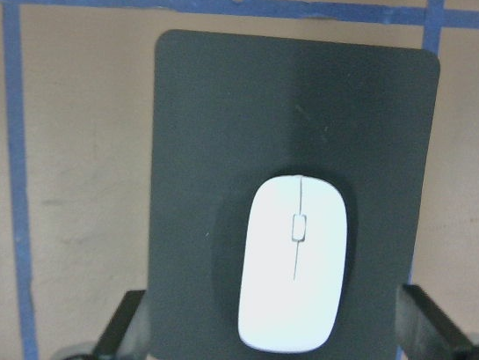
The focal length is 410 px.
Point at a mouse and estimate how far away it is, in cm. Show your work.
Position in the image: (292, 281)
Edge pixels: (244, 259), (343, 270)
Apparent size = sqrt((343 - 244)^2 + (270 - 259)^2) = 100 px
True size ≈ 5.7 cm
Distance = focal length * true size / apparent size = 410 * 5.7 / 100 = 23.4 cm
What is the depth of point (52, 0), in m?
0.22
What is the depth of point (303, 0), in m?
0.23
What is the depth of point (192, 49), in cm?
22.9
